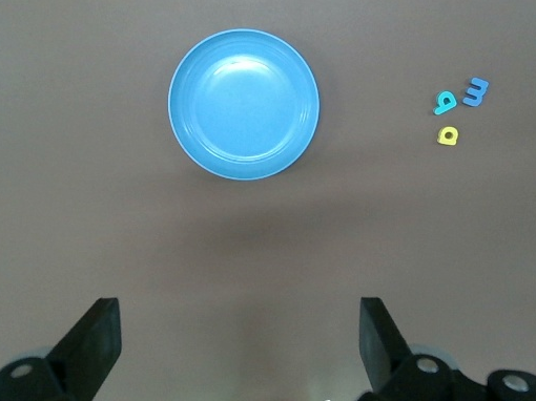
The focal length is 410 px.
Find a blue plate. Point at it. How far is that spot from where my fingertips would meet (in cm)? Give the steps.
Where the fingertips would meet: pixel (241, 307), depth ≈ 16.4 cm
Blue plate: pixel (244, 101), depth ≈ 54.5 cm
Ahead = object depth - fingertip depth = 54.5 - 16.4 = 38.1 cm
Right of the fingertips ≈ -2.0 cm
Down from the fingertips ≈ -13.2 cm
Distance = √(ahead² + right² + down²) = √(38.1² + (-2.0)² + (-13.2)²) = 40.4 cm
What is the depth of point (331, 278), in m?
0.603
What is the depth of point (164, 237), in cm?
59.1
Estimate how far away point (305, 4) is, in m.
0.527
